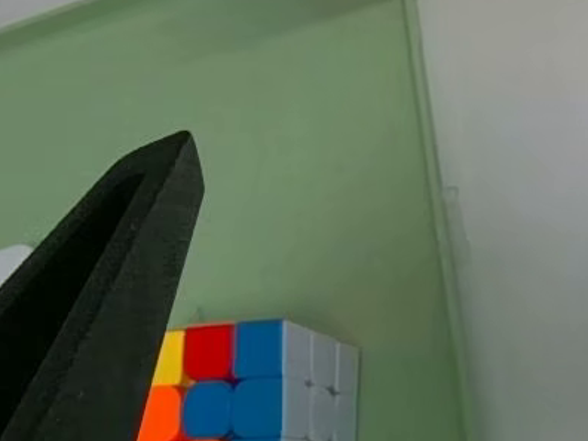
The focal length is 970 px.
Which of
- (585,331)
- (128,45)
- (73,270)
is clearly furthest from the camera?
(128,45)

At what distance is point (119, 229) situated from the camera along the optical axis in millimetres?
105

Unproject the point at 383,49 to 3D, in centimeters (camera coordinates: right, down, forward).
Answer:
(3.7, -6.9, 38.8)

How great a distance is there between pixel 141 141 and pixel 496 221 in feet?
0.55

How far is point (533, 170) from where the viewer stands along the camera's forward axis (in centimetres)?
34.6

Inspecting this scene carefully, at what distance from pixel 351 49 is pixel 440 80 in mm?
42

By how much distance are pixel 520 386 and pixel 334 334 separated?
0.244 ft

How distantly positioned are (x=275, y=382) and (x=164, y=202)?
20.4cm

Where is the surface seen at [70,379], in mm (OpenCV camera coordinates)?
(-18, 14, 87)

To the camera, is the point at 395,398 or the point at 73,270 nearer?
the point at 73,270

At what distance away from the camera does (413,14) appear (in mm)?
383

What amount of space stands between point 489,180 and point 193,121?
0.449 ft

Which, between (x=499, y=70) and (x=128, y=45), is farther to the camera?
(x=128, y=45)

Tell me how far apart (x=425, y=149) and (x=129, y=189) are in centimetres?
26.3

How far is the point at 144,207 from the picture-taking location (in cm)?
10.8

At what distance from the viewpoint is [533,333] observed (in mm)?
329

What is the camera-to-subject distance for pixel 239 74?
0.42m

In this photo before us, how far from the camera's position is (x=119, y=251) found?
0.10 meters

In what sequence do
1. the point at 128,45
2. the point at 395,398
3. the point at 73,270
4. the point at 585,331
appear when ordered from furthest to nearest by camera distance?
the point at 128,45, the point at 395,398, the point at 585,331, the point at 73,270

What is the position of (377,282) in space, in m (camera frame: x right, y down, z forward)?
(0.032, 0.023, 0.362)

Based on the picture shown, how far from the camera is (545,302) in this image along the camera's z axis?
1.083 ft

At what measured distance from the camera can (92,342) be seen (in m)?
0.09
